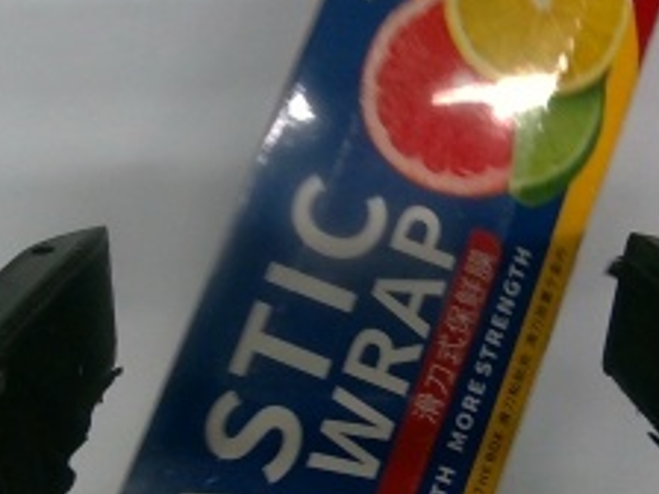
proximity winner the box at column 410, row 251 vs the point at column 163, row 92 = The box at column 410, row 251
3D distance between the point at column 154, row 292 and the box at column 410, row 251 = 74 millimeters
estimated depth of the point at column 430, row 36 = 102 millimeters
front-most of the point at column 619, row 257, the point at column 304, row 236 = The point at column 304, row 236
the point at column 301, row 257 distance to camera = 97 millimeters
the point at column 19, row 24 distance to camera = 153 millimeters
